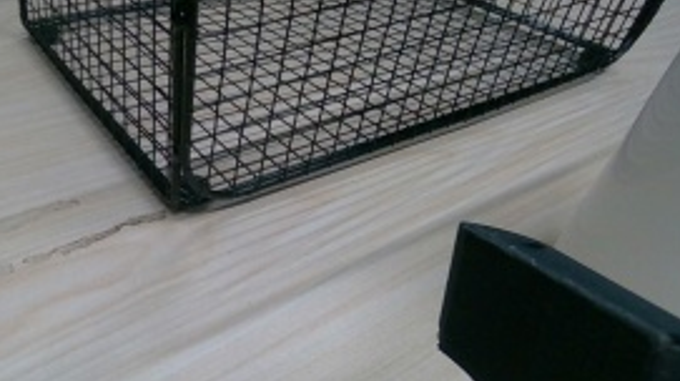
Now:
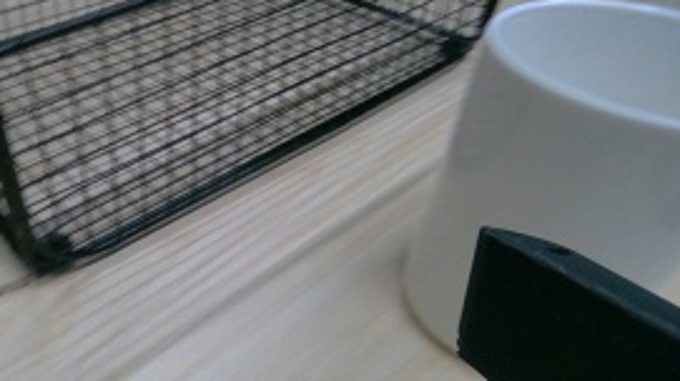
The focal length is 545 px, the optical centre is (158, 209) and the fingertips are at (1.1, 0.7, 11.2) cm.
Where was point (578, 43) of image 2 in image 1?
out of view
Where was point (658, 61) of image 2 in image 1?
out of view
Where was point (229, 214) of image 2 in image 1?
[362, 182]
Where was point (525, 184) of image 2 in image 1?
out of view
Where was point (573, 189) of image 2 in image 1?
out of view
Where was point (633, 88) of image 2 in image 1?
out of view
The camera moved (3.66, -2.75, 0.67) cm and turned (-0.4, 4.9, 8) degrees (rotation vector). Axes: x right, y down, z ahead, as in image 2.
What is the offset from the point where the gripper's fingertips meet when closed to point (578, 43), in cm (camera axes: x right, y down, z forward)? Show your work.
Match in image 1: out of view, so can't triangulate
Estimated depth ≈ 16.3 cm
Right of the camera = (x − centre x) × depth ÷ focal length = (578 − 158) × 16.3 ÷ 545 = 12.6 cm
Down from the camera = (y − centre y) × depth ÷ focal length = (43 − 209) × 16.3 ÷ 545 = -5.0 cm
Offset = (right, down, depth) − fingertips = (12.6, -5.0, 16.3) − (1.1, 0.7, 11.2) = (11.5, -5.7, 5.1) cm
Between the fingers? no
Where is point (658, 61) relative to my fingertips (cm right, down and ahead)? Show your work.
Match in image 1: out of view, so can't triangulate
Estimated depth ≈ 15.4 cm
Right of the camera ≈ 14.3 cm
Down from the camera ≈ -4.2 cm
Offset = (right, down, depth) − fingertips = (14.3, -4.2, 15.4) − (1.1, 0.7, 11.2) = (13.2, -4.9, 4.2) cm
Between the fingers? no
